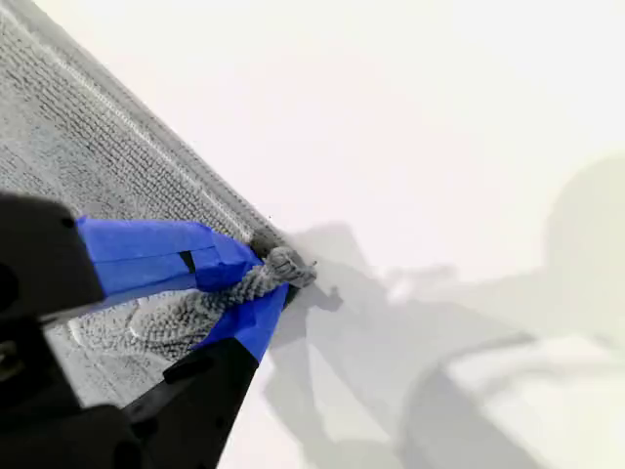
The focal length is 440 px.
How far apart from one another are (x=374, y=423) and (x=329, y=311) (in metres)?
0.043

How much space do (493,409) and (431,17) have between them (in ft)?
0.361

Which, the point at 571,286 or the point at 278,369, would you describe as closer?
the point at 571,286

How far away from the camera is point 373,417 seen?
151 millimetres

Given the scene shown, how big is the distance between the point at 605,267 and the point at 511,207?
0.026 m

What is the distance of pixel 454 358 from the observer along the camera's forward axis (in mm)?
132

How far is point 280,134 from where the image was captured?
12.8cm

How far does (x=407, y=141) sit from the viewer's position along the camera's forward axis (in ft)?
0.376

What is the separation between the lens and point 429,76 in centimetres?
10.7

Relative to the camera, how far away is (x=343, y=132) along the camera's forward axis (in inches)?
4.74

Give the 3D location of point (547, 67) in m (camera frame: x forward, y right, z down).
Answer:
(0.099, 0.052, -0.037)

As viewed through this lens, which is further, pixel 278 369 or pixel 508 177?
pixel 278 369

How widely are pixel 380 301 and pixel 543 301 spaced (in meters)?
0.045

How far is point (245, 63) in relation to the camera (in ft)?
0.407

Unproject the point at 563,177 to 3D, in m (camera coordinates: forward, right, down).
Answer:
(0.105, 0.059, -0.013)

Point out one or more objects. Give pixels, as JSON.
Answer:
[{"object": "towel", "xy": [79, 166]}]

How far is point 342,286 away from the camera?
139mm
